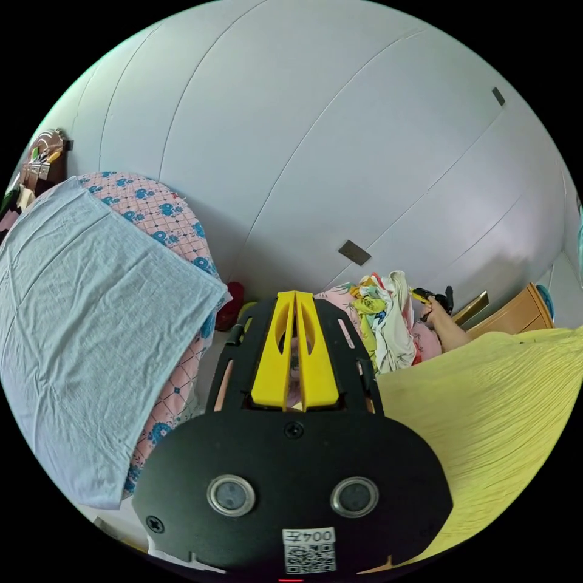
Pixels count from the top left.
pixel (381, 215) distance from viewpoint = 30.7 inches
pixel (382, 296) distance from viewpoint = 33.1 inches
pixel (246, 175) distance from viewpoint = 26.2 inches
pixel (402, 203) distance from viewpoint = 27.6 inches
